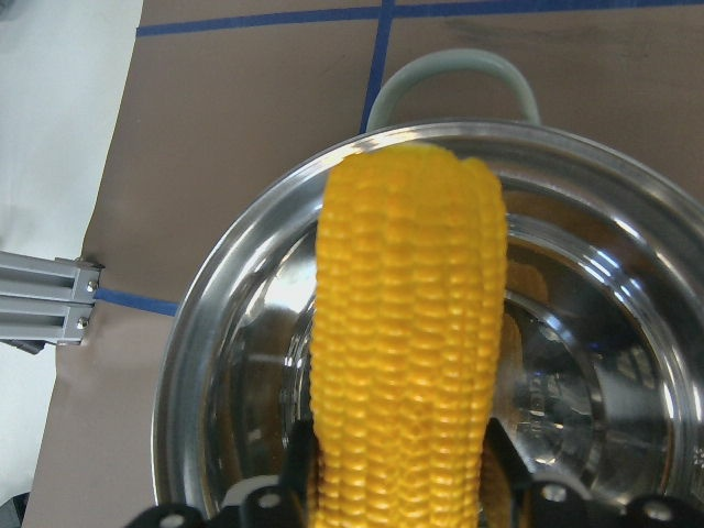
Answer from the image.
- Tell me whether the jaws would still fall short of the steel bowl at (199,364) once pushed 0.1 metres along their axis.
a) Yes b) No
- b)
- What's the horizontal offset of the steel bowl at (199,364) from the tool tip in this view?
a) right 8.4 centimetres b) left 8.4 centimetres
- b)
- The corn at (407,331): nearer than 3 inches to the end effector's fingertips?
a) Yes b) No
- a)
